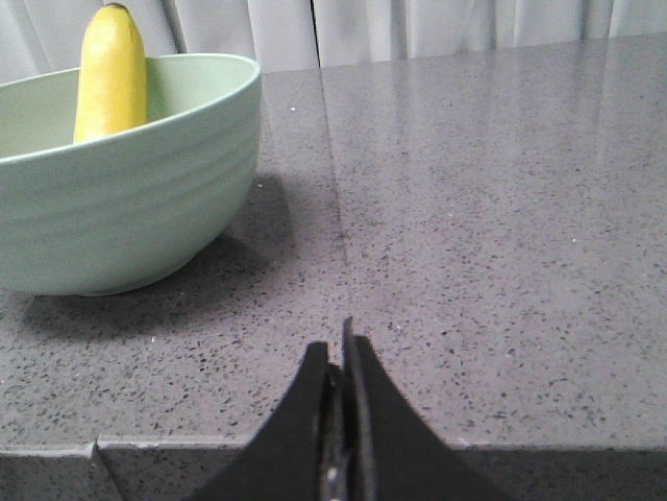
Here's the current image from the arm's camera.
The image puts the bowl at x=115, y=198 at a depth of 211 millimeters.
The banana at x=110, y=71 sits 321 millimeters from the camera.
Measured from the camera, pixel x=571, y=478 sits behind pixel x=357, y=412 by 95 millimeters.
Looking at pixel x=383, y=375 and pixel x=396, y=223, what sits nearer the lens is pixel x=383, y=375.
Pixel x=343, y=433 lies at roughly 99 millimeters from the camera.
